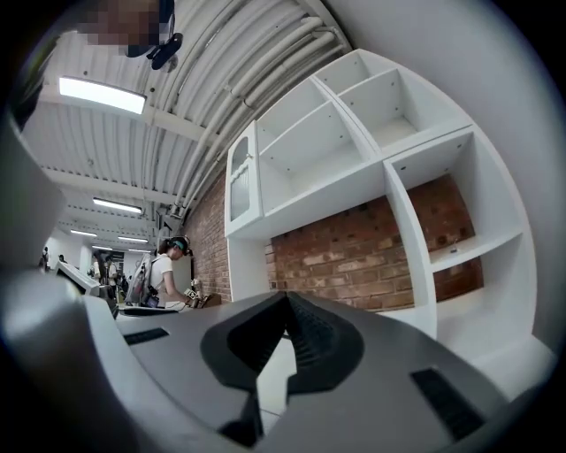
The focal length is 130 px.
Could you estimate how far the spot at pixel (337, 287) is from the camera?
[1] 556 millimetres [2] 1014 millimetres [3] 305 millimetres [4] 168 millimetres
[1]
Can you tell how far the spot at pixel (168, 207) is from the camera?
[1] 2737 millimetres [2] 4838 millimetres
[1]
How far back is the spot at pixel (206, 287) relative to the spot at pixel (261, 252), as seen by the camera?
[1] 1727 millimetres [2] 799 millimetres
[2]
